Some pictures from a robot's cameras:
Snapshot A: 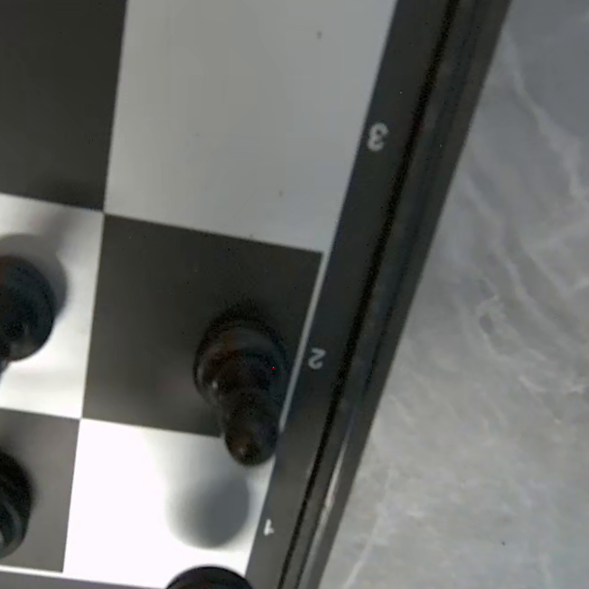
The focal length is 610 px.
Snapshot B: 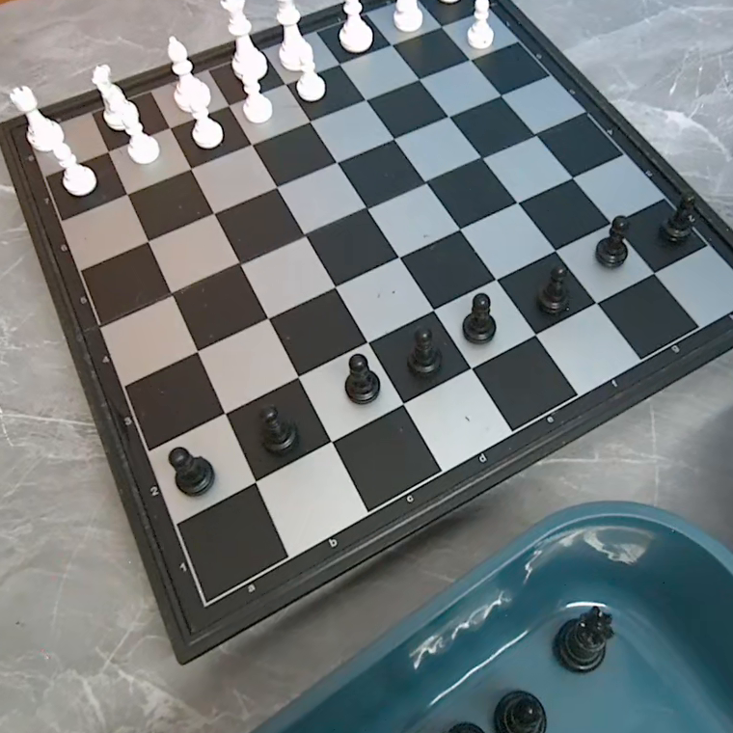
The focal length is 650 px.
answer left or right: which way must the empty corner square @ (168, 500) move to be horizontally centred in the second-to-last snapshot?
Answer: right
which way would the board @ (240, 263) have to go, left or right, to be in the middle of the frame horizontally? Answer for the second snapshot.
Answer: right
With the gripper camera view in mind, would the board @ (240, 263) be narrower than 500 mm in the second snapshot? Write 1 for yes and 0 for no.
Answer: 1
